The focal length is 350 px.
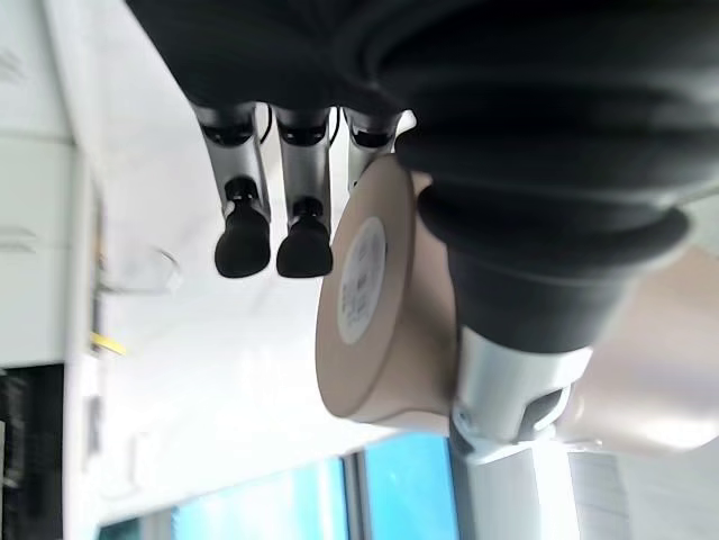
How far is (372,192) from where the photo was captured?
0.12 metres

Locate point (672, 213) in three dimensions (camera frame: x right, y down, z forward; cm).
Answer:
(4.8, -1.2, 5.3)

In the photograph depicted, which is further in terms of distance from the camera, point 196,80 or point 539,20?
point 196,80

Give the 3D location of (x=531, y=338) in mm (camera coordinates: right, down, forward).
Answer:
(34, 10, 70)

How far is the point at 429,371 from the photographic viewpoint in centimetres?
9.5

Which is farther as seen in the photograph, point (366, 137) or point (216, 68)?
point (366, 137)

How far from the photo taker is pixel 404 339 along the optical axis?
9.2cm

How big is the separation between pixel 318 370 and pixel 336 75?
10.8 centimetres

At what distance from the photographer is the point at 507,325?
70 mm

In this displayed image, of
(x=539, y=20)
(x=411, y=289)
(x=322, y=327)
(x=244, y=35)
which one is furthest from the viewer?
(x=322, y=327)

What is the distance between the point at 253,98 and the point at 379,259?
53 mm

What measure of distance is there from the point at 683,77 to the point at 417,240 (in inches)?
2.20

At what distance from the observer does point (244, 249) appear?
0.12 metres

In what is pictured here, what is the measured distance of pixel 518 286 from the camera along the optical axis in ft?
0.21

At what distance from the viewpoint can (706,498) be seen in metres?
1.32

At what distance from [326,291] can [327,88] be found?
8.7cm

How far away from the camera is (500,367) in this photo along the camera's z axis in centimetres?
7.8

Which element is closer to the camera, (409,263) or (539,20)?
(539,20)

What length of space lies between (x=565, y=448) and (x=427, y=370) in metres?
0.07

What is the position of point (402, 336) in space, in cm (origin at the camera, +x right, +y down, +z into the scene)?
(1.0, 1.3, 9.2)

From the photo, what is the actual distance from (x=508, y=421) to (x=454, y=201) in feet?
0.19

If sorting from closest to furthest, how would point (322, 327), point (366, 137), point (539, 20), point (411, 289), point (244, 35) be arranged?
point (539, 20) < point (244, 35) < point (411, 289) < point (366, 137) < point (322, 327)

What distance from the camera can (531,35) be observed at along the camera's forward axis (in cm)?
4.4
